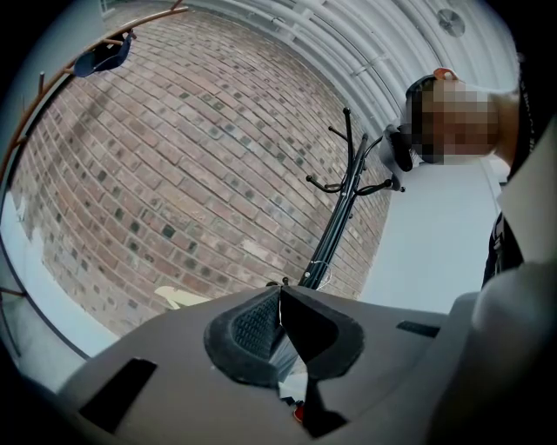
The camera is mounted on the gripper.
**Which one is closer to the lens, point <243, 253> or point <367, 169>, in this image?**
Point <243, 253> is in front.

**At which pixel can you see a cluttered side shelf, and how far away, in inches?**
I don't see a cluttered side shelf.

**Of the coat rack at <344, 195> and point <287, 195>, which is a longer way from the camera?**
It would be point <287, 195>.

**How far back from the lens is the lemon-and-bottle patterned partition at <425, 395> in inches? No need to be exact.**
The camera can't see the lemon-and-bottle patterned partition from here.

